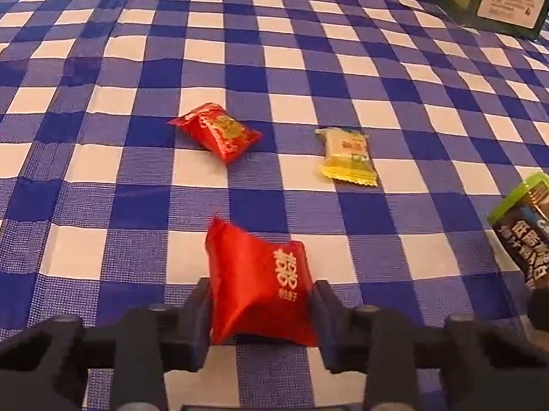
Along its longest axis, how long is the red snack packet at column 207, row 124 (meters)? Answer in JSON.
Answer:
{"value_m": 0.037}
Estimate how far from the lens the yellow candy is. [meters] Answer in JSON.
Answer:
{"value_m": 0.232}
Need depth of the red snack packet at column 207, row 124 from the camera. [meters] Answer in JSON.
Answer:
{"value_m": 0.226}
